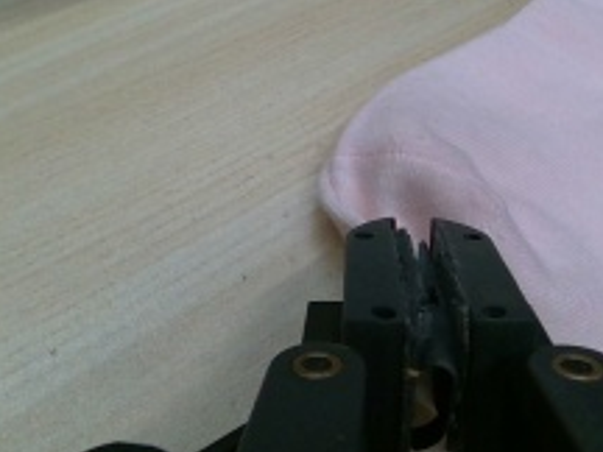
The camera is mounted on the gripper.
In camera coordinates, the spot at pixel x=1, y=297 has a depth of 4 in.
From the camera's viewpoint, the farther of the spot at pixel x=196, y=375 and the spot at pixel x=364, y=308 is the spot at pixel x=196, y=375.
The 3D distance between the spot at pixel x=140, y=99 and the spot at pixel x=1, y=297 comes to 2 in.
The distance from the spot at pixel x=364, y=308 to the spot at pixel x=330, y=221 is 2 in.
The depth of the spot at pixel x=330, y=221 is 5 in.
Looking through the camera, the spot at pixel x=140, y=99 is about 5 in away.
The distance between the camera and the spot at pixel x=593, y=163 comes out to 5 in.
